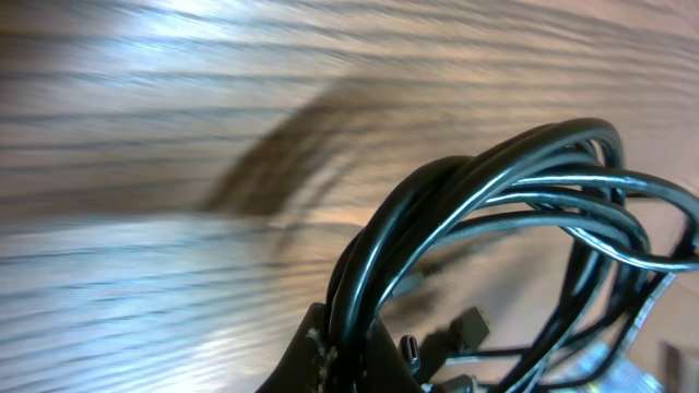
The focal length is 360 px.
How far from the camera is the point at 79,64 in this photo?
67mm

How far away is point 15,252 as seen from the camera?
0.244ft

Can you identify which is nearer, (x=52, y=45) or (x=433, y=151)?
(x=52, y=45)

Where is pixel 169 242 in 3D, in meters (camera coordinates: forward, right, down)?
(0.093, -0.048, 0.012)

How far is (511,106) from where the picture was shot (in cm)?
16.1

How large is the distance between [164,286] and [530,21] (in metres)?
0.16

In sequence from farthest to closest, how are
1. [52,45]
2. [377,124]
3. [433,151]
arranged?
[433,151] → [377,124] → [52,45]

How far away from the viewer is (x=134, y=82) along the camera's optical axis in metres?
0.07

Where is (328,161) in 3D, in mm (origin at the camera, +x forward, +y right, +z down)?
(113, -7, -12)

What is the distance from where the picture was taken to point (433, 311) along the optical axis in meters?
0.21

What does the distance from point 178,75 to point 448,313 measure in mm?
199

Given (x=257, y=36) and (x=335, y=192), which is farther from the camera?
(x=335, y=192)

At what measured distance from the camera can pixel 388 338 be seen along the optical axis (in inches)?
2.84

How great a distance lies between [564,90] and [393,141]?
11.8 cm

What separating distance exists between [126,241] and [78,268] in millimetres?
11

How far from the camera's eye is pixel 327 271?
0.446ft

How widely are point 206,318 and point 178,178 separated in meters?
0.05

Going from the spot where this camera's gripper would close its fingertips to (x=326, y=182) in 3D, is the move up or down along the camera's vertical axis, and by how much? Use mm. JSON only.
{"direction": "up", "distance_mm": 38}

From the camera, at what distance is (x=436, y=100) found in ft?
0.43

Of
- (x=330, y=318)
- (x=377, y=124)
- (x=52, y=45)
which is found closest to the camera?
(x=52, y=45)

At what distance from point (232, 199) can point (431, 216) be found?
0.06 m

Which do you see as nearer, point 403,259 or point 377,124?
point 403,259

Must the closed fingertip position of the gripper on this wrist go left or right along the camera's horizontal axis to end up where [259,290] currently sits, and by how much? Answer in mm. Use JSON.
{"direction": "left", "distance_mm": 30}

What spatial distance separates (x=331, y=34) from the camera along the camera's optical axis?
9.4 cm

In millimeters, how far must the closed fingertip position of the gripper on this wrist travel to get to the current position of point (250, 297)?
40

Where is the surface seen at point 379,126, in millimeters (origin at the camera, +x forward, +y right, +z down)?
(119, 10, -24)

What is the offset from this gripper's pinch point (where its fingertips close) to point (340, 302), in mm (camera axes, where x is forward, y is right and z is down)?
(-14, -1, -10)
